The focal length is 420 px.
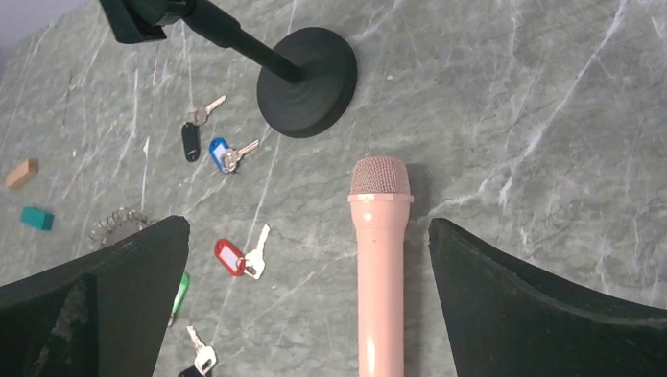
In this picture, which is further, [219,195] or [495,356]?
[219,195]

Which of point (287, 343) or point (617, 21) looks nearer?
point (617, 21)

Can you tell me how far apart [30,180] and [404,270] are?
0.666 metres

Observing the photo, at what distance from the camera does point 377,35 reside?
1.237ft

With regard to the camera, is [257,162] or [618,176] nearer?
[618,176]

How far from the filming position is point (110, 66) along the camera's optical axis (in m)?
0.604

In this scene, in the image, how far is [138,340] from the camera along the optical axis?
0.109 metres

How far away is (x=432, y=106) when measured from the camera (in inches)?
13.43

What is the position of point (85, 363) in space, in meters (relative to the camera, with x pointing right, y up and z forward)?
(-0.051, -0.036, 0.086)

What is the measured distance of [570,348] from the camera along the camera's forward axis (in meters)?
0.066

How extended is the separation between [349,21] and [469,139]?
169 millimetres

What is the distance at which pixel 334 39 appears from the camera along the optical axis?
0.383 m

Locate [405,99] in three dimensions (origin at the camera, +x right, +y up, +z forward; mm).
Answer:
(61, 76, 354)

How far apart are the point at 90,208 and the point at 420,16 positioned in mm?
500

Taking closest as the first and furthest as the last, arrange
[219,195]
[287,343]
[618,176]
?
[618,176]
[287,343]
[219,195]

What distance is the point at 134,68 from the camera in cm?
57.1

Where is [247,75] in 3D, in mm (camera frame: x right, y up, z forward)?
(-96, 126, 455)

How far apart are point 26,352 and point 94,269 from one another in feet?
0.083

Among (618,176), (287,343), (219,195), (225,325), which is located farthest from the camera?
(219,195)

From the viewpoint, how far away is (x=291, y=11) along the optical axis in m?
0.436

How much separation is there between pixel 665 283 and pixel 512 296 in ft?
0.768

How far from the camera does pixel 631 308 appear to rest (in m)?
0.073

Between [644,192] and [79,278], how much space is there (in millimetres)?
305
